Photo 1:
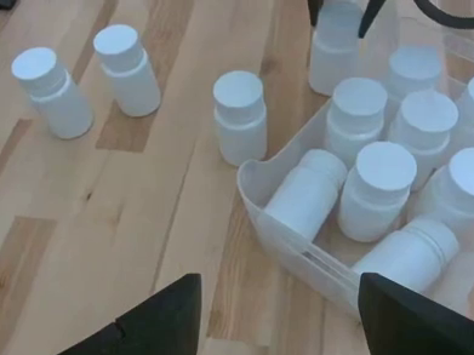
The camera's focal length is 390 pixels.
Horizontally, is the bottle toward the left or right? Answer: Left
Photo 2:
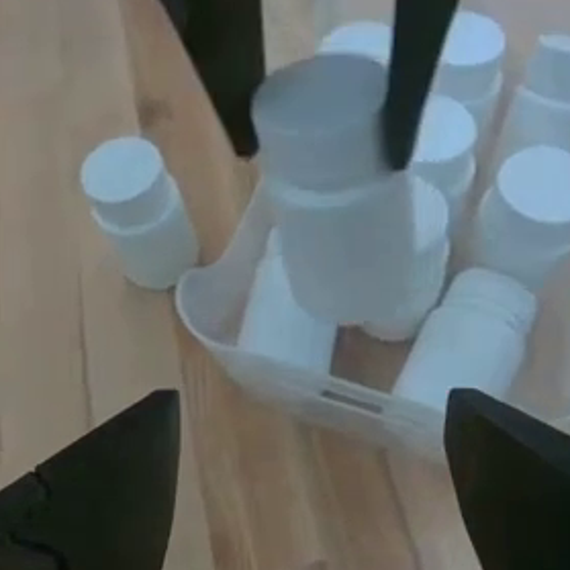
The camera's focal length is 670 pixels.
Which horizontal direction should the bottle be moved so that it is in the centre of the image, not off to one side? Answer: Right
